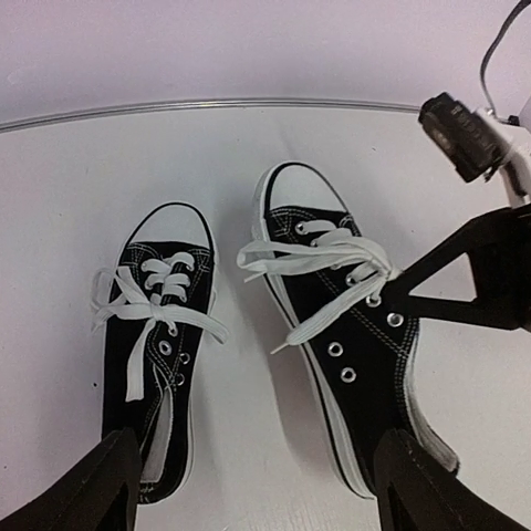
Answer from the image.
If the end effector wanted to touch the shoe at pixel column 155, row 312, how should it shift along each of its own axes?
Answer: left 71 mm / down 47 mm / forward 138 mm
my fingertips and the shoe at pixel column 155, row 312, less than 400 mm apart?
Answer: yes
